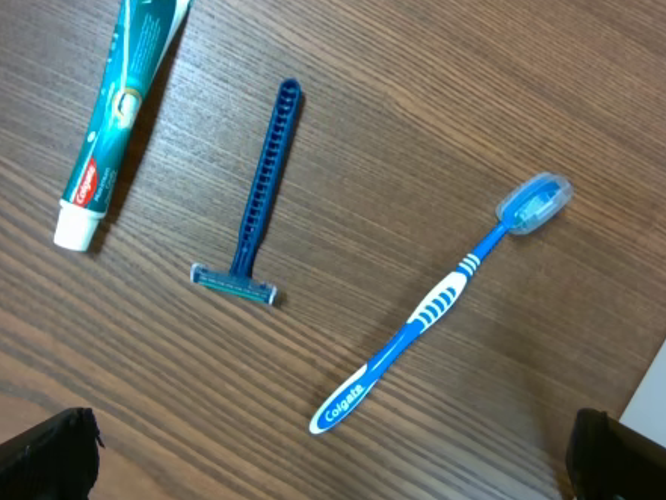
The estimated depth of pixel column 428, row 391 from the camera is 27.0 centimeters.
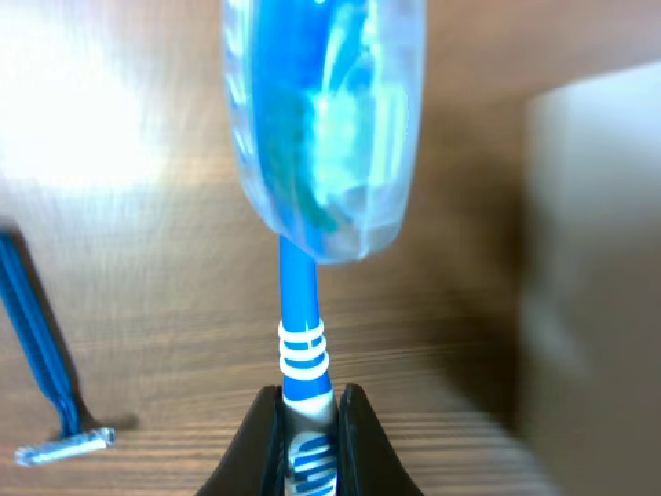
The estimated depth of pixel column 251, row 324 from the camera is 19.9 centimeters.
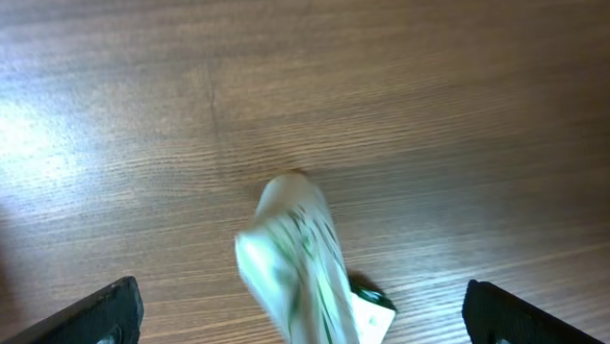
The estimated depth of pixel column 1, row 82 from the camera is 26.4 centimeters.
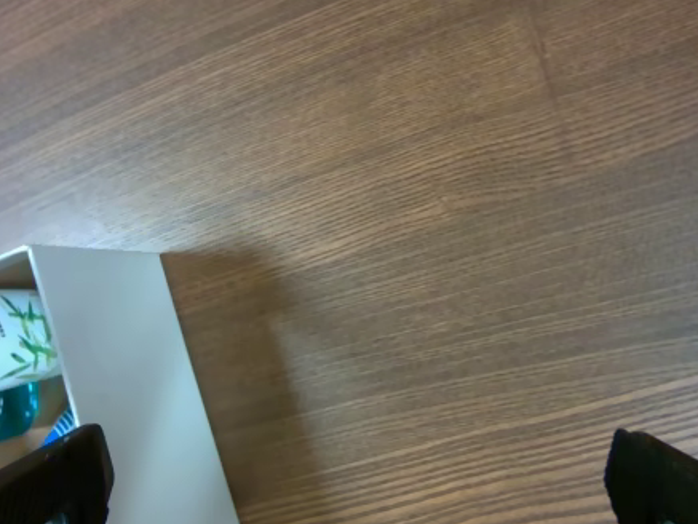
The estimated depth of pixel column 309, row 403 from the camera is 31.6 centimeters.
